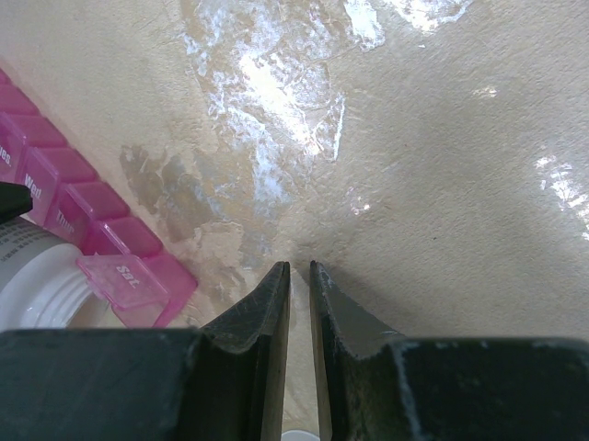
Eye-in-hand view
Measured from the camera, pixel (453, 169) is 124 mm away.
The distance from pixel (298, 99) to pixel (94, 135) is 124 mm.
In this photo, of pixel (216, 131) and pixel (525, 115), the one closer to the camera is pixel (525, 115).
